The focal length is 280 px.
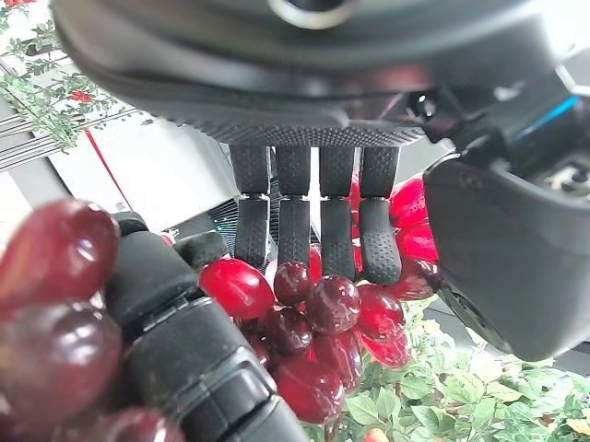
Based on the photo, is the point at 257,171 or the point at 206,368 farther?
the point at 257,171

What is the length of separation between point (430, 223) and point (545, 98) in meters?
0.042

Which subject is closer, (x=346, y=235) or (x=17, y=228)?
(x=17, y=228)

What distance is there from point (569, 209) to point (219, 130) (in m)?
0.076

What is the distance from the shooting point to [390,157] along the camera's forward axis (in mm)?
118

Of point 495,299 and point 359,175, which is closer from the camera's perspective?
point 495,299

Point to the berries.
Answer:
(332,308)

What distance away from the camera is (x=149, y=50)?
0.150 ft

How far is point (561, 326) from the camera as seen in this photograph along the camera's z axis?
63 millimetres

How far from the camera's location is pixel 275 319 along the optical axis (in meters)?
0.097

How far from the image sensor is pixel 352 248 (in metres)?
0.122

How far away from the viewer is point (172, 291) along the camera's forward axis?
0.070m

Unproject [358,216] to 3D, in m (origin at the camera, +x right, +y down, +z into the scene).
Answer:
(0.023, -0.006, 0.133)

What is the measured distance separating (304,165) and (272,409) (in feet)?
0.311

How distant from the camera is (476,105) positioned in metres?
0.054

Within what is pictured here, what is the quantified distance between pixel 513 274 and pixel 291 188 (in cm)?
9.2

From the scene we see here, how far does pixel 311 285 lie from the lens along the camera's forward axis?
102mm

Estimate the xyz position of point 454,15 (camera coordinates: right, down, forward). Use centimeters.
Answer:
(2.2, -3.2, 4.2)
